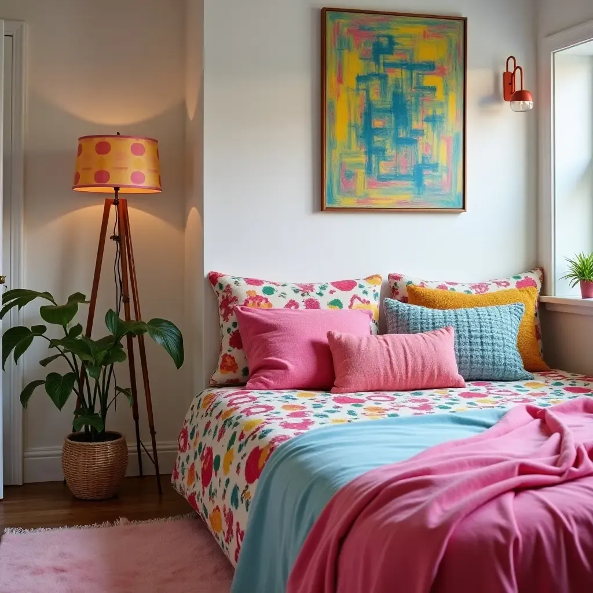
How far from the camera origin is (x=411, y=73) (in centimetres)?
346

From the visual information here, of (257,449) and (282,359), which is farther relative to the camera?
(282,359)

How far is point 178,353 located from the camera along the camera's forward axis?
321cm

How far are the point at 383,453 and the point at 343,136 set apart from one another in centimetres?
192

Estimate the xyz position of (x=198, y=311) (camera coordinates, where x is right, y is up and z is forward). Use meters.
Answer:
(-0.42, -0.06, 3.38)

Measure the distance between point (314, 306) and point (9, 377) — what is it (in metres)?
1.44

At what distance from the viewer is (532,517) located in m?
1.41

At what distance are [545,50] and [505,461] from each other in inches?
101

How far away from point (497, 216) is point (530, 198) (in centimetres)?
20

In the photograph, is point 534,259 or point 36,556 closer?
point 36,556

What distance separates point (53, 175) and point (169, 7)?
97 cm

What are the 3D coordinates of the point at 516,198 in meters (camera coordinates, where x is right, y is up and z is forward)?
(1.03, 0.46, 3.66)

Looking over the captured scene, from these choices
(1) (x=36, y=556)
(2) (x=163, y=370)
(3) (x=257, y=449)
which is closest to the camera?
(3) (x=257, y=449)

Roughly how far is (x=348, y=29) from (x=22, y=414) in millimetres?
2247

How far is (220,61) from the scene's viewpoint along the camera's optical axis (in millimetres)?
3266

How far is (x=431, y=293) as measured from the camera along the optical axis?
3312mm

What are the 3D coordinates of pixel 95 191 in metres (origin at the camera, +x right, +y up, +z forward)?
(-0.93, 0.48, 3.61)

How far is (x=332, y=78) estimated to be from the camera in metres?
3.37

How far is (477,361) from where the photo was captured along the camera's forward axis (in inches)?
122

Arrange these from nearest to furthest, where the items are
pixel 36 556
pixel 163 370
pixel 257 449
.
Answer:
pixel 257 449 < pixel 36 556 < pixel 163 370

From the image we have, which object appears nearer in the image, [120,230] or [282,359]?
[282,359]

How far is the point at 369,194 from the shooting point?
3.43m

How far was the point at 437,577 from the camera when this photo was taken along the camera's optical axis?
1313 millimetres
